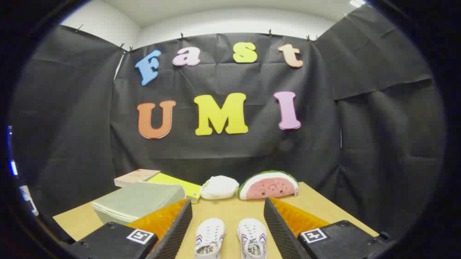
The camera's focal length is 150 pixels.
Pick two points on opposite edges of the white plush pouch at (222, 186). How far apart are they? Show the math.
True span ≈ 18.1 cm
Endpoints: (199, 189), (239, 185)
Apparent span = √((239 − 199)² + (189 − 185)²) = 40 px
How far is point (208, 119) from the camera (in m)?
0.910
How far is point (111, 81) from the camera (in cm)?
85.7
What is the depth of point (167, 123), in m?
0.929
